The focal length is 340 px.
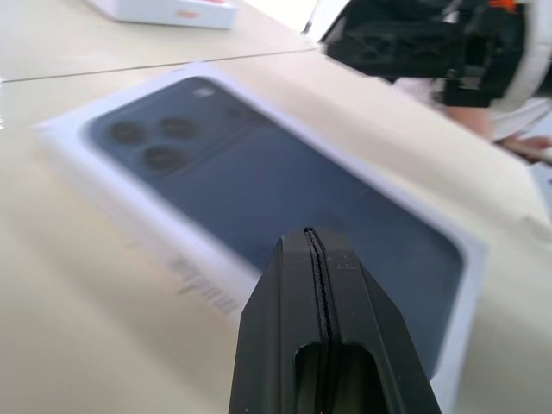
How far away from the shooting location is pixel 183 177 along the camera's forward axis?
0.455 feet

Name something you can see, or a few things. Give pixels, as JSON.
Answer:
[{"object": "lid", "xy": [285, 172]}]

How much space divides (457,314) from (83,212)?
0.156m

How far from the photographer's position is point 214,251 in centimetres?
12.5

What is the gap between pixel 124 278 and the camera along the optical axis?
12.6 cm

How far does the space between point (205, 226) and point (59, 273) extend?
0.175 feet

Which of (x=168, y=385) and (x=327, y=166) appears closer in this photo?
(x=168, y=385)

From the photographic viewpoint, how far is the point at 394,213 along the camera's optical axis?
162 millimetres

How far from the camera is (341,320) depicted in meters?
0.060

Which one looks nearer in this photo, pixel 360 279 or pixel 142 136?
pixel 360 279

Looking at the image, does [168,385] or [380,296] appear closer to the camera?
[380,296]

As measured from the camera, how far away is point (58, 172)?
5.82 inches

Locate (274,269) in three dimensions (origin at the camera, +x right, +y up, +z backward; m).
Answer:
(0.000, -0.013, -0.074)

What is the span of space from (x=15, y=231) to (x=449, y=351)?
0.165 meters

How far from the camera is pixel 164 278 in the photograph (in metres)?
0.130

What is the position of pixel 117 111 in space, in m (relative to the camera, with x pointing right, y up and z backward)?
(-0.071, 0.044, -0.151)

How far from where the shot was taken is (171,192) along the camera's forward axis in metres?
0.133
